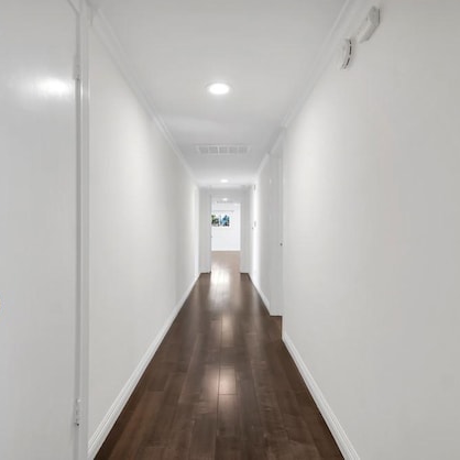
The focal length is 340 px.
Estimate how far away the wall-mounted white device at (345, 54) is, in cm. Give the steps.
Edges: (348, 38), (345, 69)
True size ≈ 16.1 cm
Size in the image = √((348 − 345)² + (69 − 38)²) = 31 px
Distance from the camera = focal length × true size ÷ size in the image = 340 × 16.1 ÷ 31 = 176.6 cm
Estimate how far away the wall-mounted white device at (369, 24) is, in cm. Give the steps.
Edges: (378, 6), (360, 43)
True size ≈ 17.8 cm
Size in the image = √((378 − 360)² + (43 − 6)²) = 41 px
Distance from the camera = focal length × true size ÷ size in the image = 340 × 17.8 ÷ 41 = 147.6 cm
